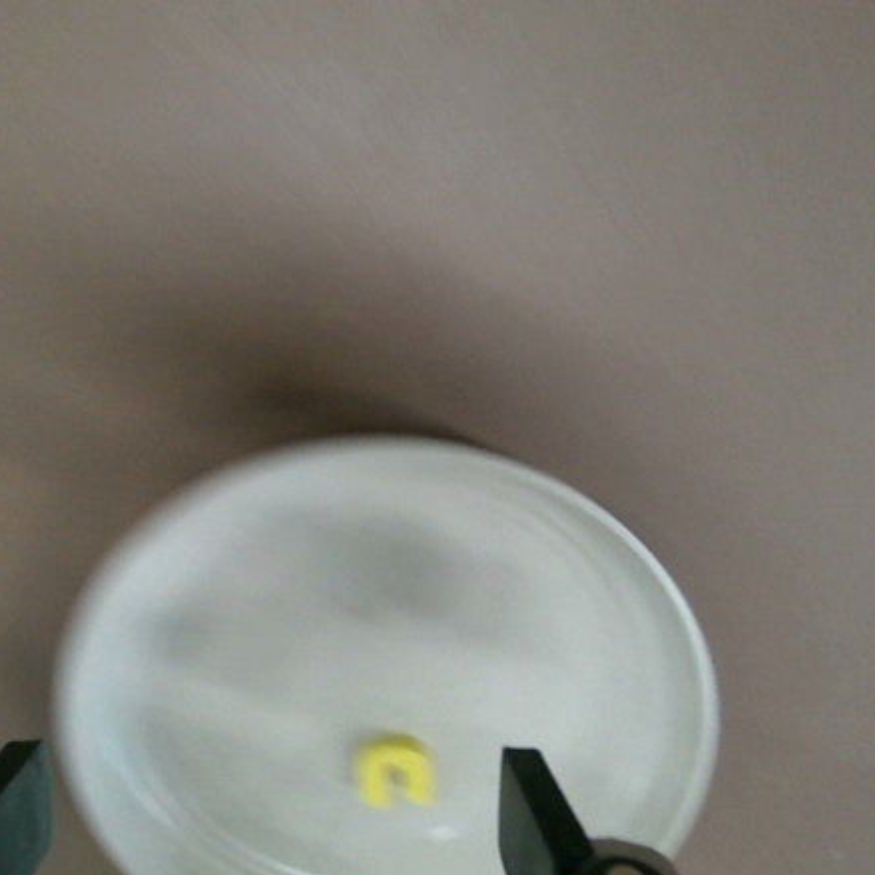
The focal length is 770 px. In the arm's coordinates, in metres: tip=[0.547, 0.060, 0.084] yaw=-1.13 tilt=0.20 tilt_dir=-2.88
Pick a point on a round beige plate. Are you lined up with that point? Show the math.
Round beige plate: at (208, 596)
Where the gripper would land: (304, 590)
Gap right in the image: about -0.030 m
Gap up in the image: about -0.001 m
Image right, in the arm's axes = (cos(yaw), sin(yaw)) = (cos(-1.13), sin(-1.13)) = (0.427, -0.904)
Image up, in the arm's axes = (-sin(yaw), cos(yaw)) = (0.904, 0.427)
Move = gap right * image right + gap up * image up = -0.030 * (0.427, -0.904) + (-0.001) * (0.904, 0.427) = (-0.014, 0.027) m
Target = tip + move = (0.547, 0.060) + (-0.014, 0.027) = (0.533, 0.087) m
Distance to move = sqrt((-0.014)^2 + 0.027^2) = 0.030 m
Lined up (within 0.02 m)? 0.030 >= 0.02, so no
